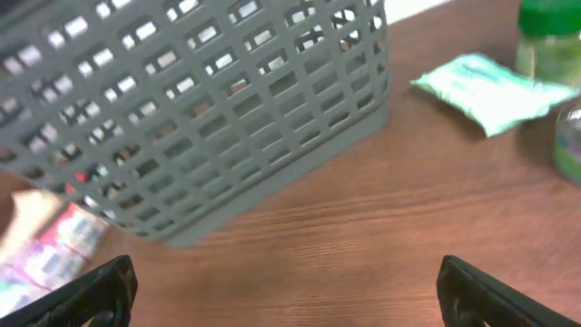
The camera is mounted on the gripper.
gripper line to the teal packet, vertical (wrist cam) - 14 mm up.
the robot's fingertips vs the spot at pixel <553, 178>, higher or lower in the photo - Lower.
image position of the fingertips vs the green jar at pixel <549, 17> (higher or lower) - Lower.
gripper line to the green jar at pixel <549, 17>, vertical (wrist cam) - 80 mm up.
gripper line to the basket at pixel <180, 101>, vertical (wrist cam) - 18 mm up.
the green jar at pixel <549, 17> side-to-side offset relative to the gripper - 211 mm right.
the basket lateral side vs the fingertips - Left.
